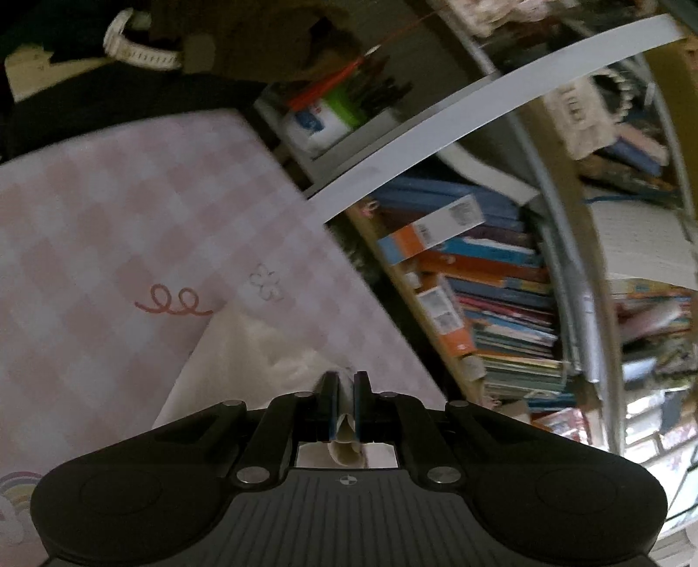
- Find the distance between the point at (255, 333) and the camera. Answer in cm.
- 27.2cm
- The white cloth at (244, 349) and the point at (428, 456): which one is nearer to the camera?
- the point at (428, 456)
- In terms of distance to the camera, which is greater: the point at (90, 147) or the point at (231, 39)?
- the point at (231, 39)
